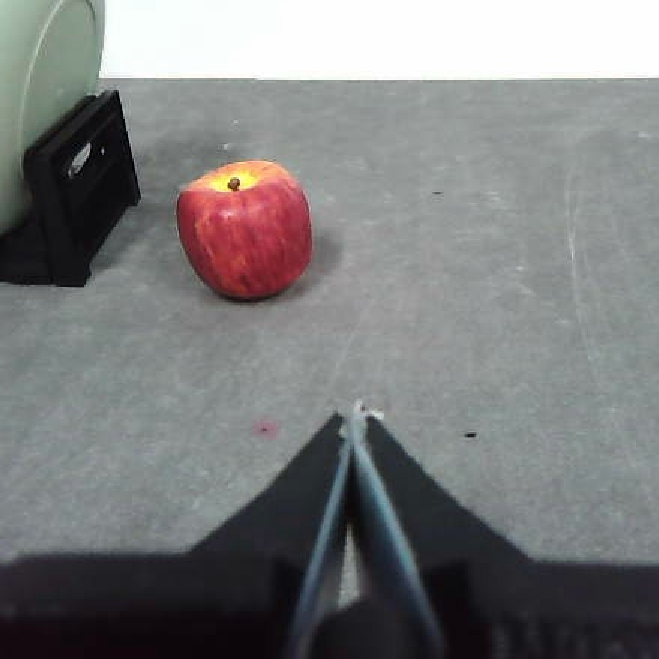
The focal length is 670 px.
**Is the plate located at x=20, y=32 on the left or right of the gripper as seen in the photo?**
Left

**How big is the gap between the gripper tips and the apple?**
227mm

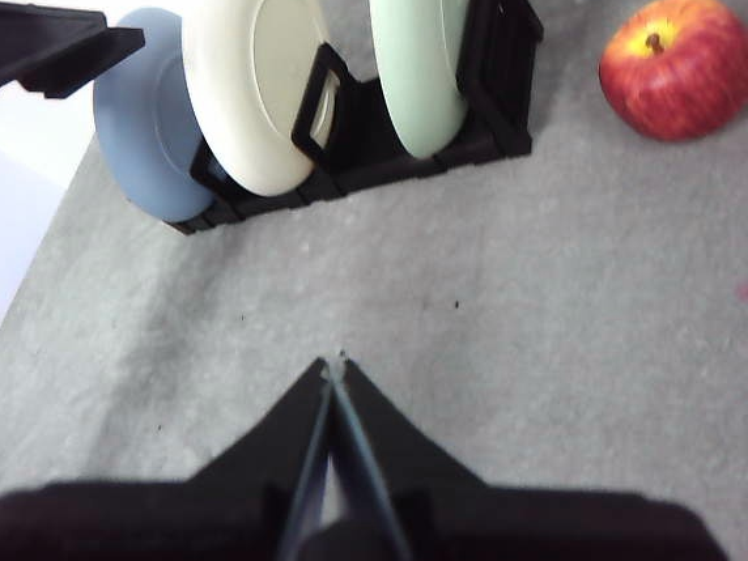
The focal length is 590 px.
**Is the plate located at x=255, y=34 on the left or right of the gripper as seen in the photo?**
Left

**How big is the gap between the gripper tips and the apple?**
266mm

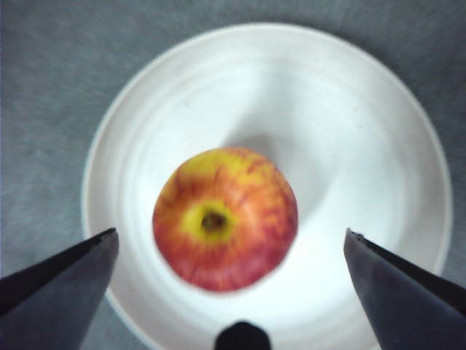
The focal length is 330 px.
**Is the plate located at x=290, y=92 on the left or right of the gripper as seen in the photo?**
Right

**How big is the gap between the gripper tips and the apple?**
11mm

